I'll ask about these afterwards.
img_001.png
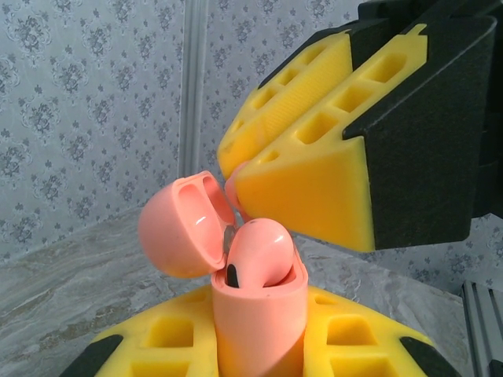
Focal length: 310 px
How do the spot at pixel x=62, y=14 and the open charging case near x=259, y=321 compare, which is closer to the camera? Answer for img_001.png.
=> Should be the open charging case near x=259, y=321.
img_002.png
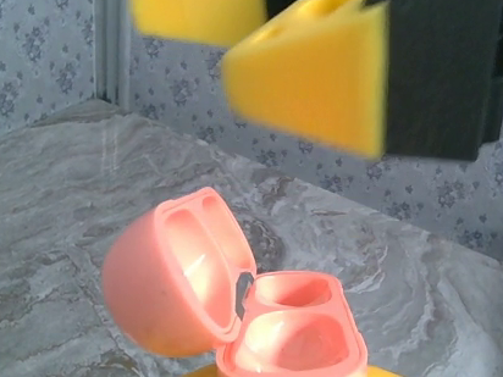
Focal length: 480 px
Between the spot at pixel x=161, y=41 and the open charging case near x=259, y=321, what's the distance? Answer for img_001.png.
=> approx 0.769 m
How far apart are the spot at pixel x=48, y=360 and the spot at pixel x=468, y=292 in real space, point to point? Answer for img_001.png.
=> The distance is about 0.712 m.
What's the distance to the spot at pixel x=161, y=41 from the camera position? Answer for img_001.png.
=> Depth: 0.701 m.
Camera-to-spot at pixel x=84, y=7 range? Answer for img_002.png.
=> It's 0.765 m away.
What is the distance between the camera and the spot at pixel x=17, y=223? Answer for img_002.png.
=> Roughly 0.533 m.
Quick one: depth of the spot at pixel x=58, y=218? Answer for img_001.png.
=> I'd estimate 0.598 m.
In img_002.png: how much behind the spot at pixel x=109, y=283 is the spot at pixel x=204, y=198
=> By about 0.023 m.
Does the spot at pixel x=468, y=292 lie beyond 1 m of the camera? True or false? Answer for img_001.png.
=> False
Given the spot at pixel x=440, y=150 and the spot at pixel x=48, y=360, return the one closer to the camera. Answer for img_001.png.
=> The spot at pixel x=440, y=150 is in front.
